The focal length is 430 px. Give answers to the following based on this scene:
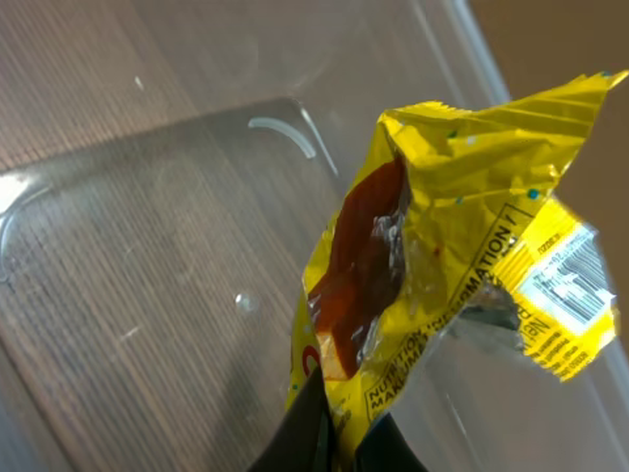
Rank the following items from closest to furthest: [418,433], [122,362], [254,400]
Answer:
[122,362]
[254,400]
[418,433]

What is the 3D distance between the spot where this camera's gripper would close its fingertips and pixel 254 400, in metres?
0.103

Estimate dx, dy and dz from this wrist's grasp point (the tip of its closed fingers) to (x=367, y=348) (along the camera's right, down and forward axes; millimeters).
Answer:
(4, -14, -20)

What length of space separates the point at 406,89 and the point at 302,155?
0.067m

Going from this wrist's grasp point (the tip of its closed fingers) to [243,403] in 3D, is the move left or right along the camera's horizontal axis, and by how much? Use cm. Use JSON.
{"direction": "left", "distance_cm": 3.6}

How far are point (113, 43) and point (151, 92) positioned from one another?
0.081 feet

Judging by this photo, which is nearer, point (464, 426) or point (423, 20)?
point (423, 20)

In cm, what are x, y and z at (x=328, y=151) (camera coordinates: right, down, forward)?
(0.8, -4.7, 23.9)

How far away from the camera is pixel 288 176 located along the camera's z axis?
223 millimetres

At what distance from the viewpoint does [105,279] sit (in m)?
0.165

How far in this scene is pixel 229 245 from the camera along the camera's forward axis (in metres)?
0.197

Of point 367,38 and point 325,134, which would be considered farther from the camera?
point 325,134

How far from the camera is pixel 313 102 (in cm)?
23.5

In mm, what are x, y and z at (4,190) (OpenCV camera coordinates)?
(-109, -16, 156)

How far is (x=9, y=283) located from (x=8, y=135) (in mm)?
54

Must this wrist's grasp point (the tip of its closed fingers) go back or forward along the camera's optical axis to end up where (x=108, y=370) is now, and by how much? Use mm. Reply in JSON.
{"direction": "forward", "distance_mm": 65}

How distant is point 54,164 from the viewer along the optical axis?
167mm

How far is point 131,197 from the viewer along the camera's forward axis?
179 mm

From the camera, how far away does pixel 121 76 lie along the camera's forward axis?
7.40 inches

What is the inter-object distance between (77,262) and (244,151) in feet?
0.293

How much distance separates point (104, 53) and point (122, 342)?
0.122 metres

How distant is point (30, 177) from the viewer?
6.36 inches

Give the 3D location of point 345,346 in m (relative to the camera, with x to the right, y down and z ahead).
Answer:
(0.006, 0.020, 0.078)

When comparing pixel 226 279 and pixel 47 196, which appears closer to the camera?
pixel 47 196

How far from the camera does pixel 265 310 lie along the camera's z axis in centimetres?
19.8

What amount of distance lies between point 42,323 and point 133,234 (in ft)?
0.145

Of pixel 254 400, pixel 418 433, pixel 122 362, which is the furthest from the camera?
pixel 418 433
